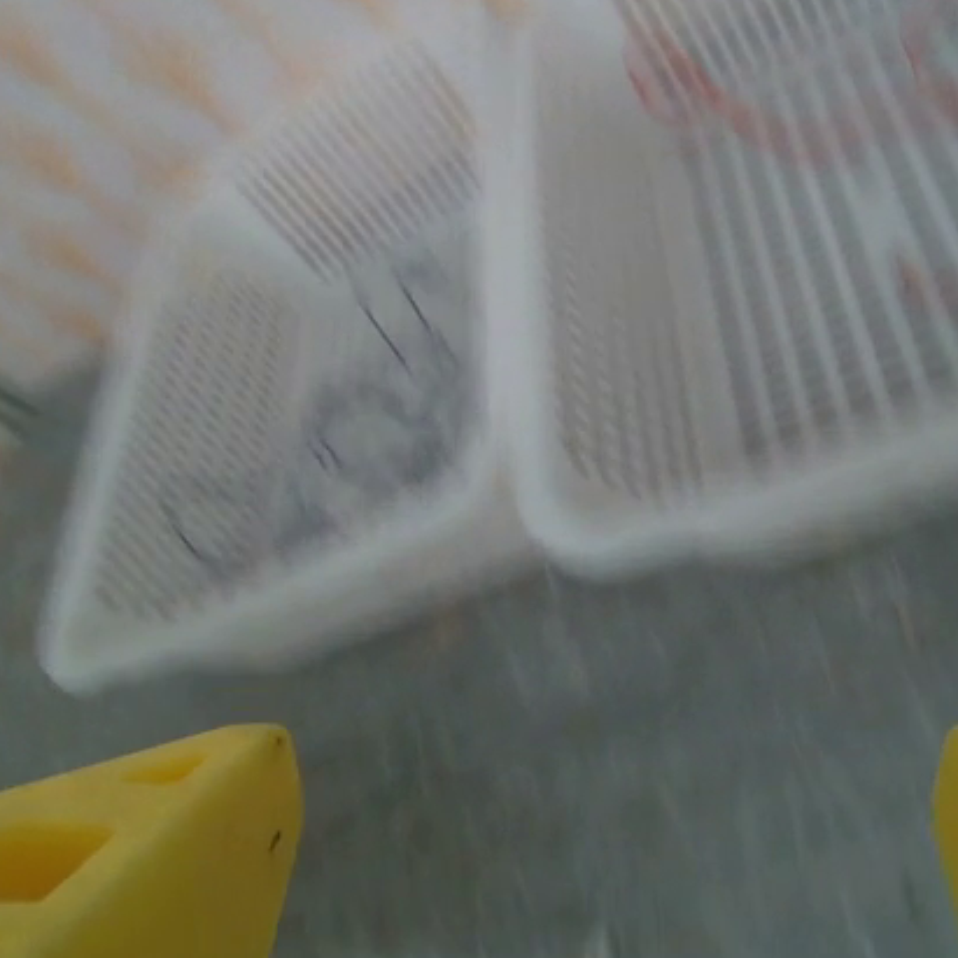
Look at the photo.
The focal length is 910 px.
(1) How far should the end effector advance along its axis to be level with the white baskets seen at <884, 467>?
Solution: Approx. 13.8 centimetres
(2) Sideways adjustment for the white baskets seen at <884, 467>?
Solution: Right by 6.9 centimetres
